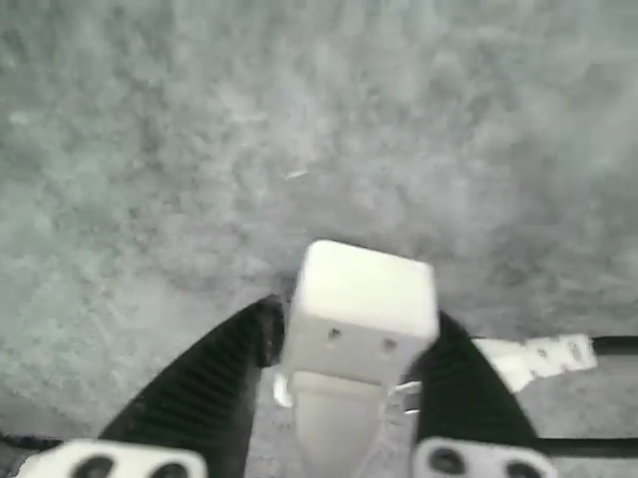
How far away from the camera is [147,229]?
111 millimetres

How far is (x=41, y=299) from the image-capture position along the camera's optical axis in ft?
0.43

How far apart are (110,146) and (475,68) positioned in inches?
3.02

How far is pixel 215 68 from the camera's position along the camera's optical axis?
8.6 centimetres

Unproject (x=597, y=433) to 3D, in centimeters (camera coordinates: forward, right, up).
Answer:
(14.1, 8.4, -6.1)

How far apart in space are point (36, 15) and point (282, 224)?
0.204ft

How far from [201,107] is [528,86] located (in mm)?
62

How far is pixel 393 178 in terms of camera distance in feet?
0.31

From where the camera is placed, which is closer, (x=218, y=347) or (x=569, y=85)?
(x=569, y=85)

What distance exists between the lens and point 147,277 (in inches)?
4.78

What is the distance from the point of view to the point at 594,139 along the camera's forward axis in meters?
0.09

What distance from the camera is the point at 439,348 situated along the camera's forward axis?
10.6 cm

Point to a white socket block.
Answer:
(364, 300)

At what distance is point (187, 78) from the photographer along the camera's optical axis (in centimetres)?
8.8

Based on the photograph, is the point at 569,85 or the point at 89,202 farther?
the point at 89,202

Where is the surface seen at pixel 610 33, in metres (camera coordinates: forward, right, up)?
(0.074, 0.047, 0.034)

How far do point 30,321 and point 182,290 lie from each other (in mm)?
55
